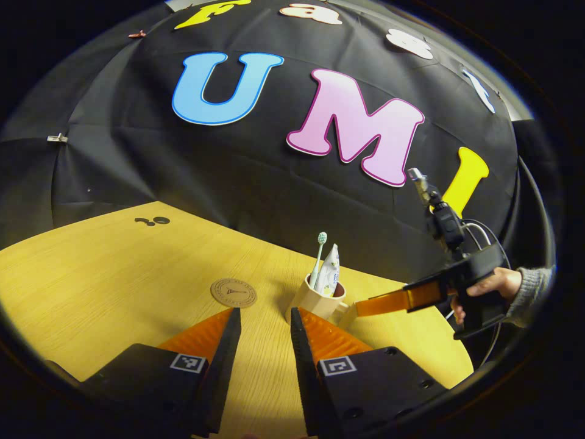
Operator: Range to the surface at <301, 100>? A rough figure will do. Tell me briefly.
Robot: That's 43 centimetres.
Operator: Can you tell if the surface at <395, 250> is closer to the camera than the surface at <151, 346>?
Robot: No.
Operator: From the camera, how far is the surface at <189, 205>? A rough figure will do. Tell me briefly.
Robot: Roughly 60 centimetres.
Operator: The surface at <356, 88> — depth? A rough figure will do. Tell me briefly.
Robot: About 41 centimetres from the camera.
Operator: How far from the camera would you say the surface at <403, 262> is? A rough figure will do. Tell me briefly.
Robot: I'd estimate 62 centimetres.
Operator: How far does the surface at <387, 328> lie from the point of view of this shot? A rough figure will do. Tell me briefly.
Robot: Looks like 37 centimetres.
